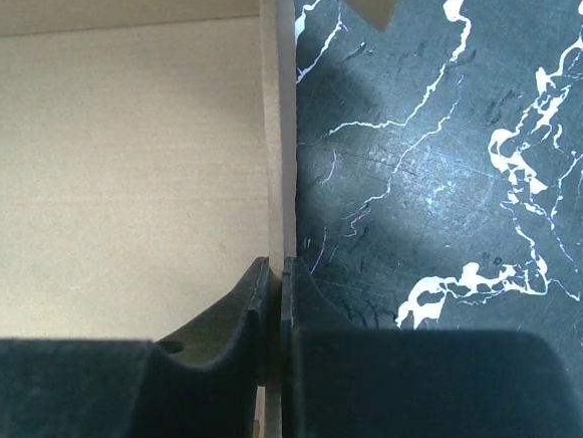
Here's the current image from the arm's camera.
- measured depth of point 581,122 (mm): 173
- range to point 362,315 (mm): 192
- point 365,108 vs point 313,285 closest: point 313,285
- estimated depth of point 39,296 (mm): 211
- distance camera to point 245,47 (mm): 190
- distance from camera to point 130,317 (mm): 204
